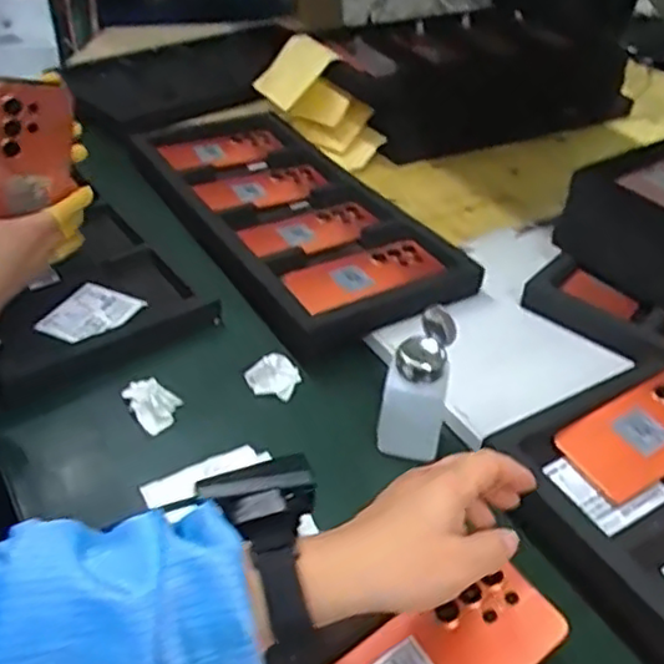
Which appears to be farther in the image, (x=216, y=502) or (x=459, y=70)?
(x=459, y=70)

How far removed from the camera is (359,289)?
742 millimetres

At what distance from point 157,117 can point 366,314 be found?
426 mm

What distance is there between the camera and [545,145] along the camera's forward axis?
1057 millimetres

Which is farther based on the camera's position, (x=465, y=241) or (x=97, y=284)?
(x=465, y=241)

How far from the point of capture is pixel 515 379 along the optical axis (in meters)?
0.686

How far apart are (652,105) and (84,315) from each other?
3.042ft

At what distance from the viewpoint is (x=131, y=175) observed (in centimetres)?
78.4

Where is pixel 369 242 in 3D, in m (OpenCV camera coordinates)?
(0.040, -0.096, 0.802)

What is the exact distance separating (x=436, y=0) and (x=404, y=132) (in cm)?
29.5

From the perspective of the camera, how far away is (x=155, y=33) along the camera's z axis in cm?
102.5

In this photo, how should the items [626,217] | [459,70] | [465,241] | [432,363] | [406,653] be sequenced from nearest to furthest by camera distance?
[406,653] → [432,363] → [626,217] → [465,241] → [459,70]

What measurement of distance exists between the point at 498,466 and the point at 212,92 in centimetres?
70.3

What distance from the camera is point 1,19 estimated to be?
953 millimetres

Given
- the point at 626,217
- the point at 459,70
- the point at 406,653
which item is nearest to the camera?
the point at 406,653

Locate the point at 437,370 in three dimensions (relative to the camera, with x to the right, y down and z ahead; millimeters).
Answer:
(83, 30, 589)

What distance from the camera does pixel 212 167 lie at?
2.862 feet

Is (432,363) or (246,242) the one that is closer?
(432,363)

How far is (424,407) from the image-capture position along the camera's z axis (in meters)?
0.624

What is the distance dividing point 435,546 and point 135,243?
46.5cm

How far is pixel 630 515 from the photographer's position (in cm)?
57.1

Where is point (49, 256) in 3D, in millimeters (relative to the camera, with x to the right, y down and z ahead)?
(-249, -67, 665)

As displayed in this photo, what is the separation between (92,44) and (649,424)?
31.67 inches
